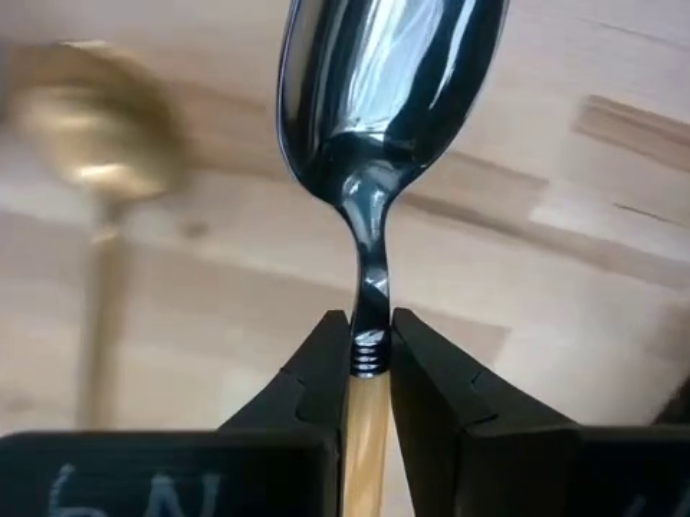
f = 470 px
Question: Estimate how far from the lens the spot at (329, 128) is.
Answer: 0.099 m

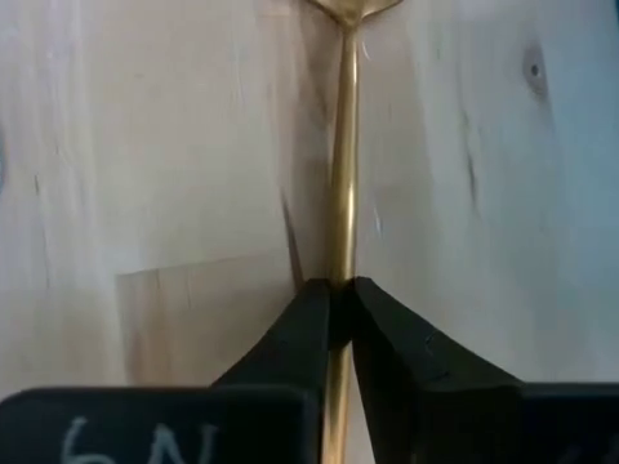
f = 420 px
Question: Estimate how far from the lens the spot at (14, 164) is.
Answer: 0.084 m

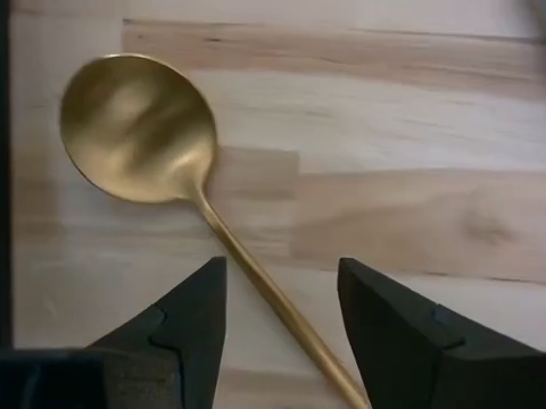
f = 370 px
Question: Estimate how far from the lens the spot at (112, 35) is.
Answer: 0.134 m

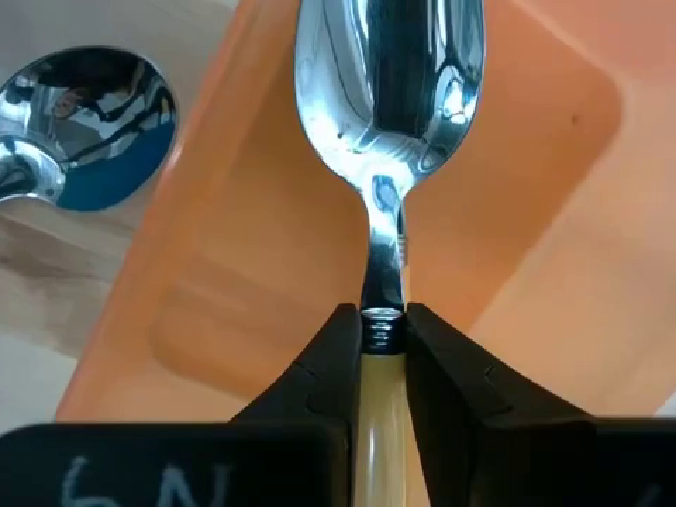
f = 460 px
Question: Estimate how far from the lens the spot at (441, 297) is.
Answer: 0.171 m

